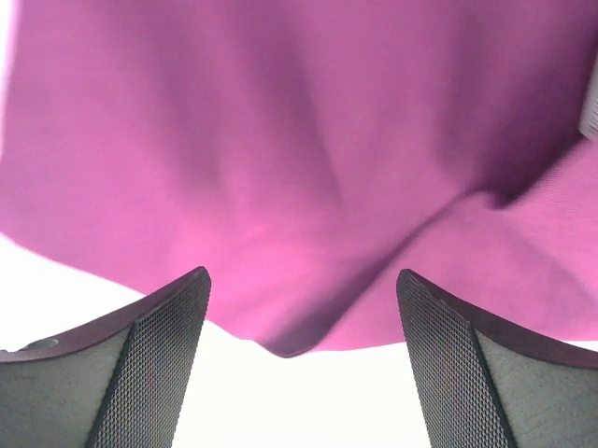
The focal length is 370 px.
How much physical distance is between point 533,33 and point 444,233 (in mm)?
97

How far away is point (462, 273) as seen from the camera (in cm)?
21.0

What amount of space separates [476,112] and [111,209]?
182 mm

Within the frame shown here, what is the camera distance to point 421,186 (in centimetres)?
17.8

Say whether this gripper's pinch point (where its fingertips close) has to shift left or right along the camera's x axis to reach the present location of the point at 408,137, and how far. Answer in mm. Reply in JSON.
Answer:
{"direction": "right", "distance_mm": 48}

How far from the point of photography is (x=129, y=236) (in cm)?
19.8

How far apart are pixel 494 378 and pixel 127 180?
0.17 meters

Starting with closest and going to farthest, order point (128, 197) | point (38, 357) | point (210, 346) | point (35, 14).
point (38, 357)
point (35, 14)
point (128, 197)
point (210, 346)

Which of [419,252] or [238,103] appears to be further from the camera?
[419,252]

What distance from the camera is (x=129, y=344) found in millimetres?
82

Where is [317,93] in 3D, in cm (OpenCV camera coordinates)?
(0.5, -5.6, 15.4)

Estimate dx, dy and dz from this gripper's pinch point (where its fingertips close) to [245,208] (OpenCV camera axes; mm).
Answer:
(-30, -30, 38)

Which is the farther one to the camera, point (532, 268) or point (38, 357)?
point (532, 268)

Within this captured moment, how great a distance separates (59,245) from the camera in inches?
7.97

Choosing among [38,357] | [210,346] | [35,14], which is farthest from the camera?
[210,346]

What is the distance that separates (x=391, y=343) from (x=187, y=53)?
0.21 metres

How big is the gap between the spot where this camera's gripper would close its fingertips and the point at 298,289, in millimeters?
73

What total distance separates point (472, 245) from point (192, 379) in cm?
22.0

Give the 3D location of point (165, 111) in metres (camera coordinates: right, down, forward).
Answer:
(-0.061, -0.050, 0.158)

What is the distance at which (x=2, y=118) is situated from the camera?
16.1cm

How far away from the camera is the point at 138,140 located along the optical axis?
16.6 cm

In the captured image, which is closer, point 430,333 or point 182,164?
point 430,333

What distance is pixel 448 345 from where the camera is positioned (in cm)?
9.6

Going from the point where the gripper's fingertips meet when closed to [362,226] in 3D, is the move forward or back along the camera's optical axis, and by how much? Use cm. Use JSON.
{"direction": "forward", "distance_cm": 4.3}

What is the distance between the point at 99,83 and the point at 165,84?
0.093 feet

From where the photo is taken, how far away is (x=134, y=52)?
5.71 inches

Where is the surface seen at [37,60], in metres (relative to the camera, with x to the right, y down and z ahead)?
(-0.109, -0.068, 0.147)
